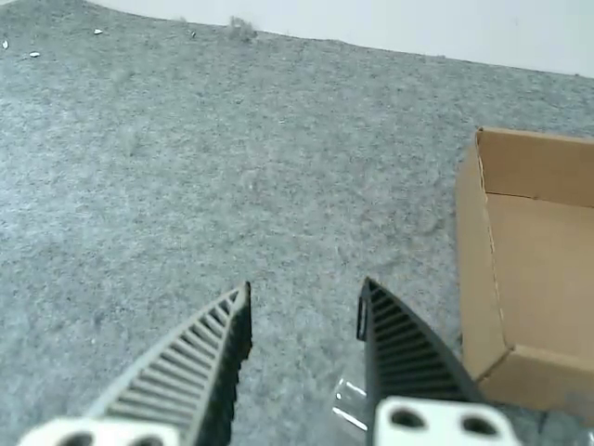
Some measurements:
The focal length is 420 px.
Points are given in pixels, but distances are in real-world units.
The segment joining the spot at (x=432, y=149) and the spot at (x=151, y=107) has a length of 25.3 centimeters.
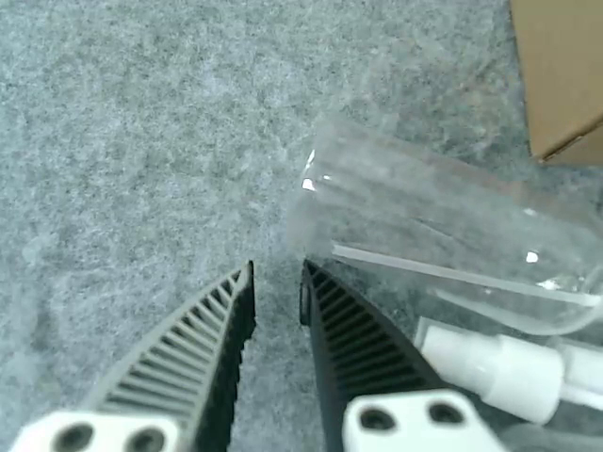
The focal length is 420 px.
The segment joining the spot at (x=27, y=354) and the spot at (x=479, y=355) has a length of 16.6 centimeters.
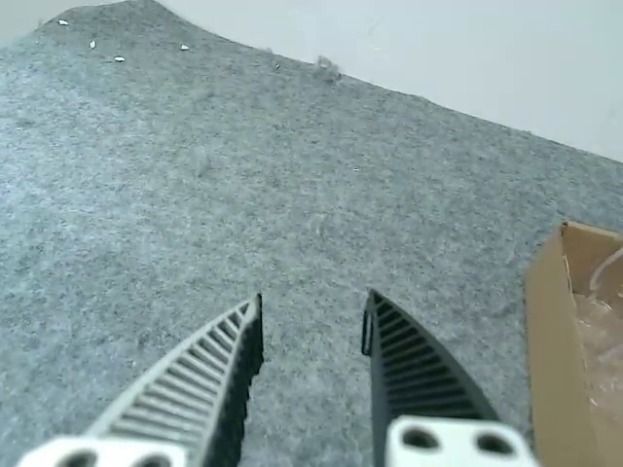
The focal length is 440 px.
The segment joining the spot at (x=481, y=287) and the spot at (x=53, y=325) has a length of 25.9 centimeters.
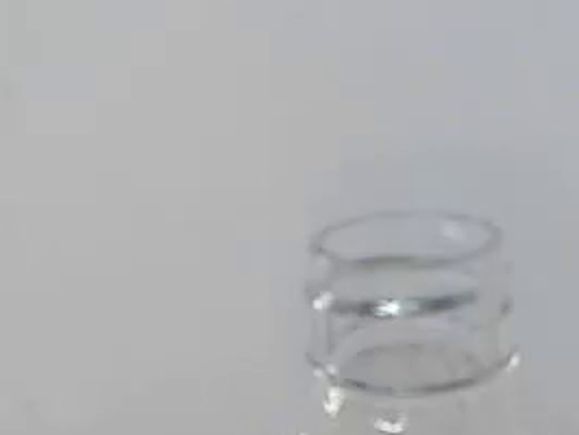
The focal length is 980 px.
The segment joining the spot at (x=284, y=22) and the spot at (x=373, y=257) has a length of 13.5 centimeters.
